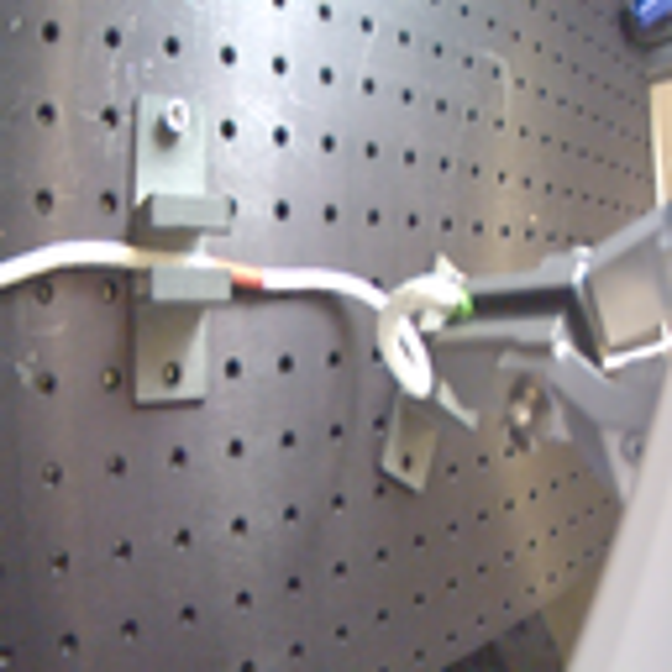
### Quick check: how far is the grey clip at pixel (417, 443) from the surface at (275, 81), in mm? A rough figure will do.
147

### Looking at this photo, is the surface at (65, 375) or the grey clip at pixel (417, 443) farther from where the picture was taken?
grey clip at pixel (417, 443)

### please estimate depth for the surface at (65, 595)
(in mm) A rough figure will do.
181

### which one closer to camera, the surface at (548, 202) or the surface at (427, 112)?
surface at (427, 112)

